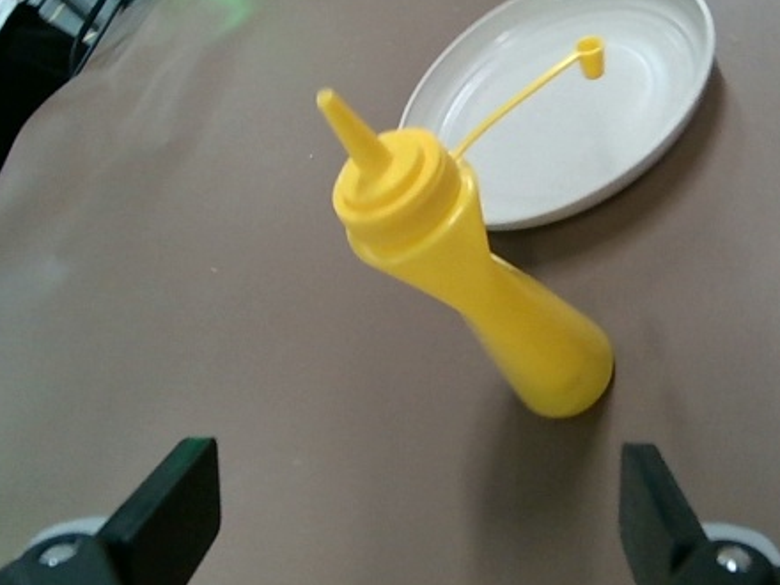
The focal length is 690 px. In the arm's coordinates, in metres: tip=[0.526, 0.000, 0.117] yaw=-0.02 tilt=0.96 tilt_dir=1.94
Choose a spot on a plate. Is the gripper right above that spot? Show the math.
Plate: at (582, 137)
Going straight down, the gripper lands at: (605, 576)
Gap right in the image ≈ 0.022 m (measured in the arm's xy plane; from this camera angle, the point appears left of the landing spot)
Gap up in the image ≈ 0.216 m
Image right, in the arm's axes = (cos(yaw), sin(yaw)) = (cos(-0.02), sin(-0.02)) = (1.000, -0.020)
Image up, in the arm's axes = (-sin(yaw), cos(yaw)) = (0.020, 1.000)
Move = gap right × image right + gap up × image up = 0.022 × (1.000, -0.020) + 0.216 × (0.020, 1.000) = (0.026, 0.216) m
Target = tip + move = (0.526, 0.000) + (0.026, 0.216) = (0.552, 0.216) m
Length of the move = √(0.026² + 0.216²) = 0.218 m
Lined up (within 0.02 m)? 0.218 ≥ 0.02, so no
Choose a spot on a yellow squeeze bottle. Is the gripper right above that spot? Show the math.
Yellow squeeze bottle: at (405, 194)
Going straight down, the gripper lands at: (605, 576)
Gap right in the image ≈ 0.005 m (measured in the arm's xy plane; from this camera angle, the point appears left of the landing spot)
Gap up in the image ≈ 0.067 m
Image right, in the arm's axes = (cos(yaw), sin(yaw)) = (cos(-0.02), sin(-0.02)) = (1.000, -0.020)
Image up, in the arm's axes = (-sin(yaw), cos(yaw)) = (0.020, 1.000)
Move = gap right × image right + gap up × image up = 0.005 × (1.000, -0.020) + 0.067 × (0.020, 1.000) = (0.006, 0.067) m
Target = tip + move = (0.526, 0.000) + (0.006, 0.067) = (0.532, 0.067) m
Length of the move = √(0.006² + 0.067²) = 0.067 m
Lined up (within 0.02 m)? 0.067 ≥ 0.02, so no
